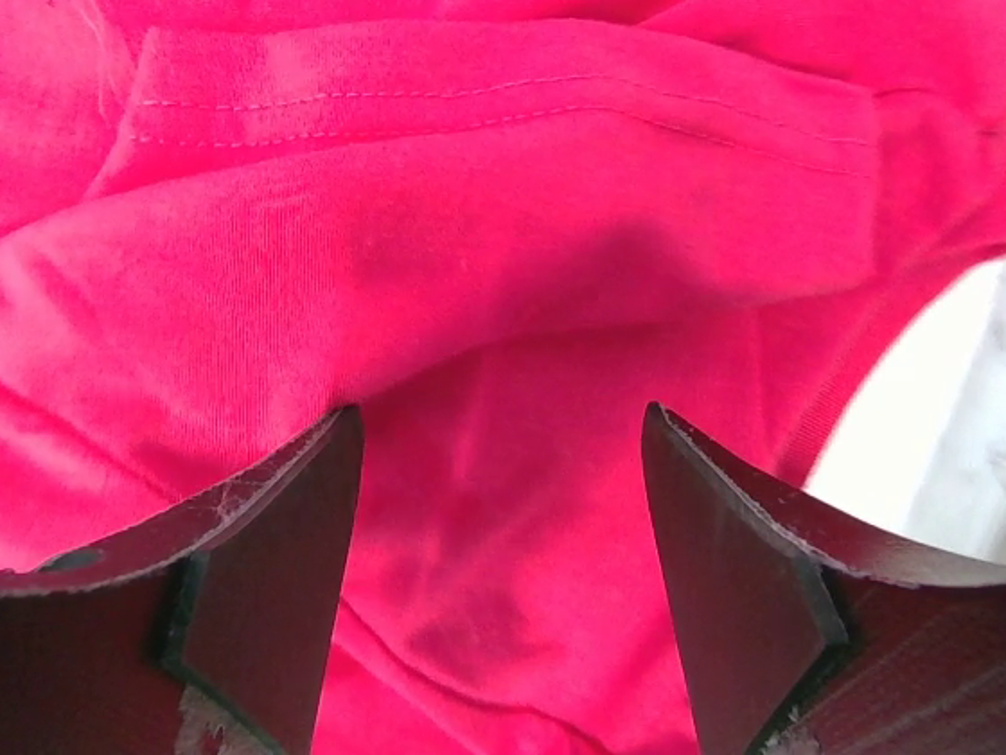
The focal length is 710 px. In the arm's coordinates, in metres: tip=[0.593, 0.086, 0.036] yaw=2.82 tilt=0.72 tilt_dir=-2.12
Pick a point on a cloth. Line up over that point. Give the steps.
Cloth: at (482, 171)
Where the gripper would land: (493, 412)
Gap right in the image ≈ -0.003 m
Gap up in the image ≈ 0.052 m
Image right, in the arm's axes = (cos(yaw), sin(yaw)) = (cos(2.82), sin(2.82)) = (-0.949, 0.316)
Image up, in the arm's axes = (-sin(yaw), cos(yaw)) = (-0.316, -0.949)
Move = gap right * image right + gap up * image up = -0.003 * (-0.949, 0.316) + 0.052 * (-0.316, -0.949) = (-0.014, -0.050) m
New position = tip + move = (0.593, 0.086) + (-0.014, -0.050) = (0.579, 0.036) m
Distance to move = sqrt((-0.014)^2 + (-0.050)^2) = 0.052 m
Already lined up (within 0.02 m)? 0.052 >= 0.02, so no
